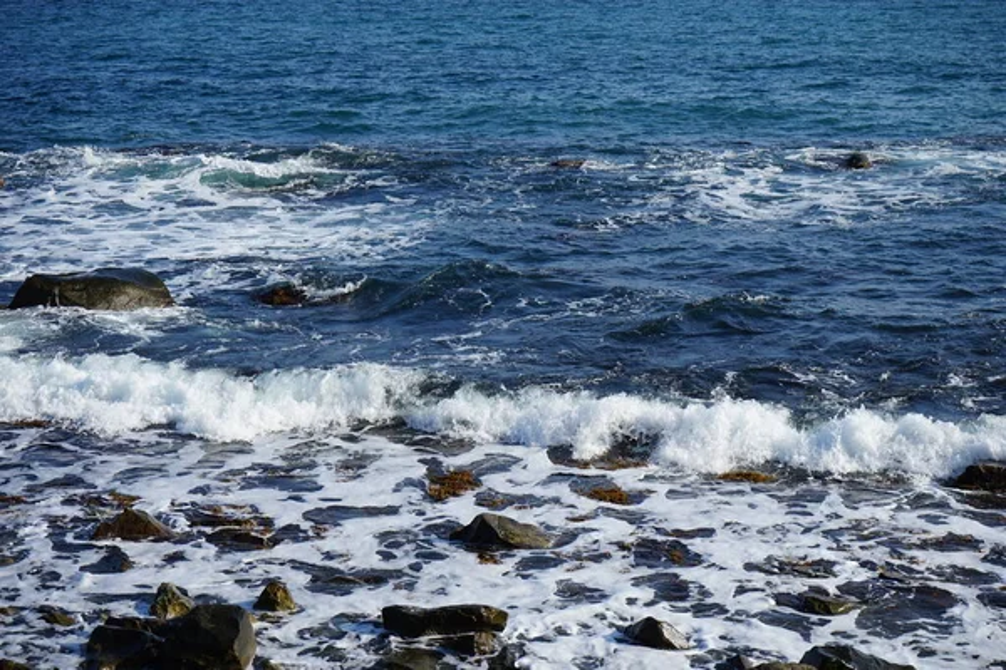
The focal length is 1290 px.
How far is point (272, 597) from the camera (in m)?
11.70
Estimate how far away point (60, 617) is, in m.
11.46
